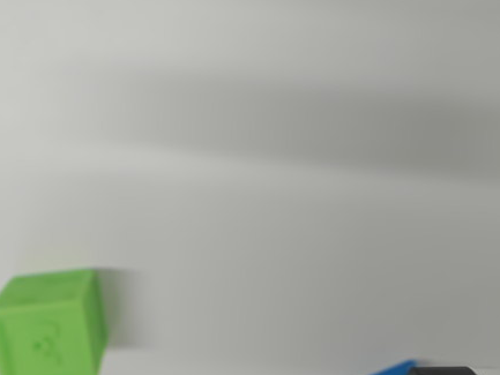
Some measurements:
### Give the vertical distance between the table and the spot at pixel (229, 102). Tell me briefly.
Measured up from the table, the spot at pixel (229, 102) is at 0.0 centimeters.

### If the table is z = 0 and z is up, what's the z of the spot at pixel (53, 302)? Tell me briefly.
Relative to the table, the height of the spot at pixel (53, 302) is 4.7 centimeters.

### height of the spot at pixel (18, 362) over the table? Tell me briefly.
Measured up from the table, the spot at pixel (18, 362) is at 5.4 centimeters.

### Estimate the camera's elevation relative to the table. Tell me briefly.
The camera is 34.8 centimeters above the table.

